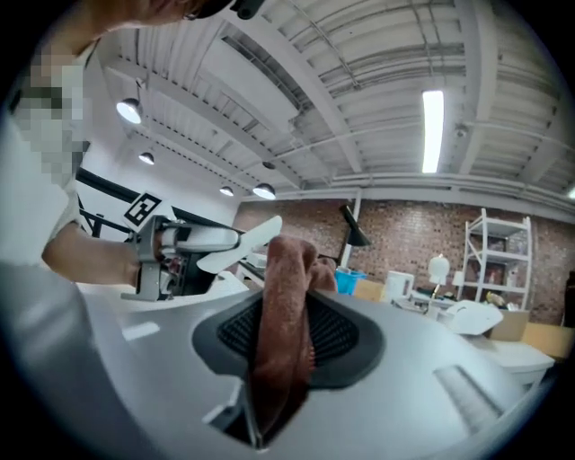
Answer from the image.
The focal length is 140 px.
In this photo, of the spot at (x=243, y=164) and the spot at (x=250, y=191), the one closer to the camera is the spot at (x=243, y=164).
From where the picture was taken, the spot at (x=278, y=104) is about 1.50 m away.
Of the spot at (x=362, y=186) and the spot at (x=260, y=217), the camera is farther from the spot at (x=260, y=217).
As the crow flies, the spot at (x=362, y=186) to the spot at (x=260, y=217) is 3.64 m.
